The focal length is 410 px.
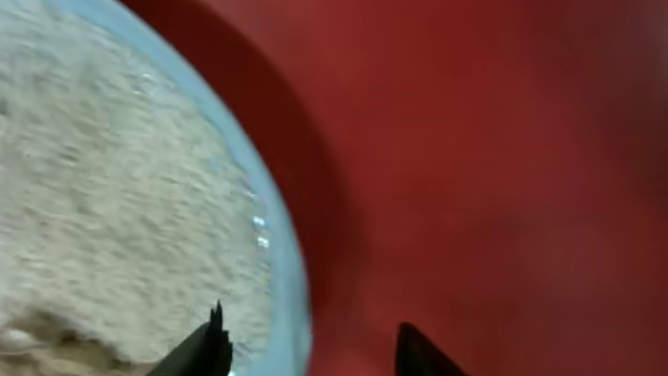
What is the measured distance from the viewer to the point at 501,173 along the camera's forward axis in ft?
0.369

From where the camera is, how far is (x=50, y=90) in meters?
0.104

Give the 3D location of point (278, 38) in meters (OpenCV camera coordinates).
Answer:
(-0.014, -0.038, 0.104)

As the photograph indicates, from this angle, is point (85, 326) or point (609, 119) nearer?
point (609, 119)

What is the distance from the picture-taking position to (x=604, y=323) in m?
0.126

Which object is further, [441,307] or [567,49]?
[441,307]

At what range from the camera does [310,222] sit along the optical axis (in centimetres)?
12.1

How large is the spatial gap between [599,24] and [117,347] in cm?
17.0

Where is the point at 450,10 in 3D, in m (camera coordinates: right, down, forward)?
(0.028, -0.042, 0.100)

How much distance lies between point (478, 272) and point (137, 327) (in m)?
0.112

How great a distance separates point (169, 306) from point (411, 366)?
84 mm

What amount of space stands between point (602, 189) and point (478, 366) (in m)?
0.067

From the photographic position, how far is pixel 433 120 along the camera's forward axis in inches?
4.29

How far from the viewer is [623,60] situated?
0.102 m

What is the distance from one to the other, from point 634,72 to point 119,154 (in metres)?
0.134

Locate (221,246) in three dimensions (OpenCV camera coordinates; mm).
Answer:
(-34, 18, 122)

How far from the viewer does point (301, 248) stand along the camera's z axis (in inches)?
4.88

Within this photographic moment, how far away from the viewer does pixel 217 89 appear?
10.9 cm

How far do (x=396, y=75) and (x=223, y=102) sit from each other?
1.83 inches

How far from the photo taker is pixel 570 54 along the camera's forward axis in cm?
10.2

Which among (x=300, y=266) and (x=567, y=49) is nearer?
(x=567, y=49)
